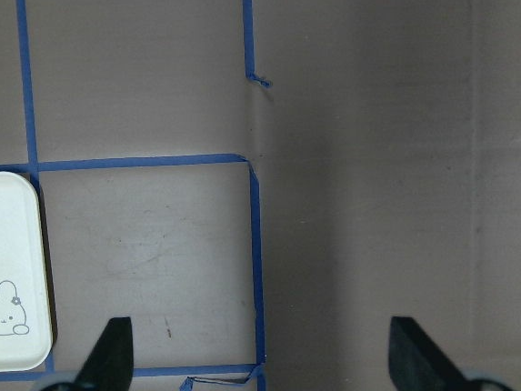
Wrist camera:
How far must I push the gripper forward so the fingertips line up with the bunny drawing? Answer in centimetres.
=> approx. 29.6 centimetres
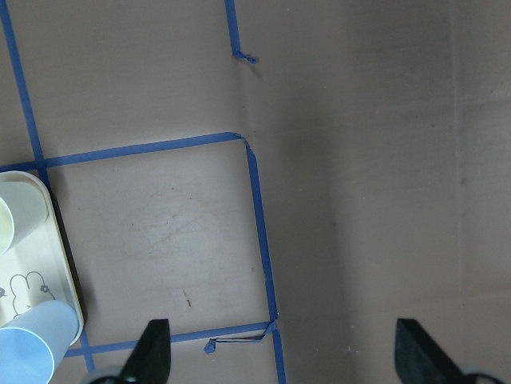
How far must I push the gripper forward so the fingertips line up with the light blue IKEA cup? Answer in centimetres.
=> approx. 25.4 centimetres
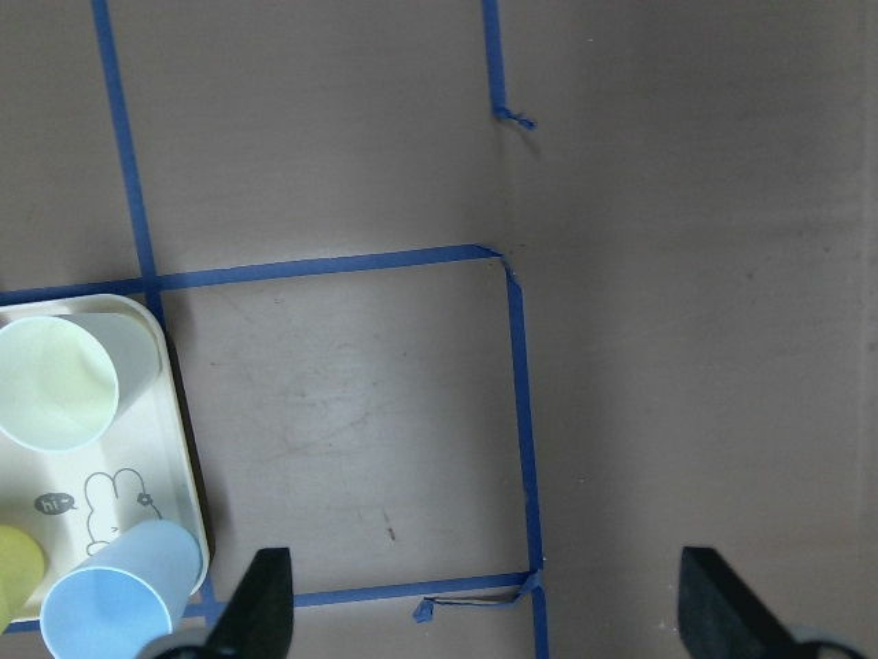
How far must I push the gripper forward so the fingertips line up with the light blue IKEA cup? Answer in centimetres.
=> approx. 25.6 centimetres
